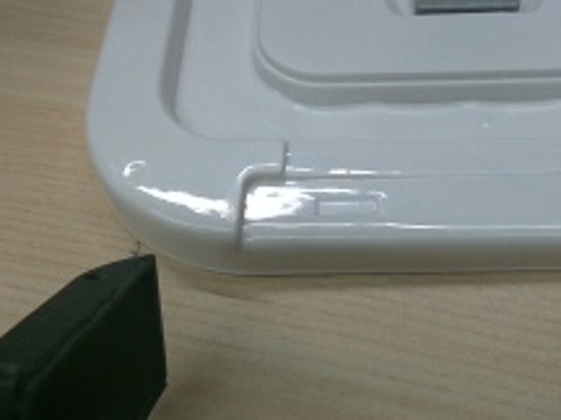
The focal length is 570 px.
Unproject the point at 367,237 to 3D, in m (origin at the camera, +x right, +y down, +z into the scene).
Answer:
(0.016, 0.005, 0.103)

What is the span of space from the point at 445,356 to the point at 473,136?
47 mm

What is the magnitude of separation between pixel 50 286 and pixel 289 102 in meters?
0.064

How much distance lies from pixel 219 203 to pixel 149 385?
39 millimetres

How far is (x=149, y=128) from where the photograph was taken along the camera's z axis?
0.122 metres

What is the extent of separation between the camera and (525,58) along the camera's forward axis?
118 mm

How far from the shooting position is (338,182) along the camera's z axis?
109 mm

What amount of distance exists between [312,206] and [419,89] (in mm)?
37

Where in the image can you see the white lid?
(492, 97)

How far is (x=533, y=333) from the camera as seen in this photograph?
98 millimetres

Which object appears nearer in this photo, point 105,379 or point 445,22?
point 105,379

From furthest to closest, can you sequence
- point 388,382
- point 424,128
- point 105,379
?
point 424,128, point 388,382, point 105,379

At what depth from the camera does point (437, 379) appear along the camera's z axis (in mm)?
97

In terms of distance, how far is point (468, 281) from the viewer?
106 mm

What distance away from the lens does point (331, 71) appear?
0.125 meters

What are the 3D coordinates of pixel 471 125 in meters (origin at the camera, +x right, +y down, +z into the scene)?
(0.041, -0.018, 0.118)

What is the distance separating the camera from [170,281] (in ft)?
0.384
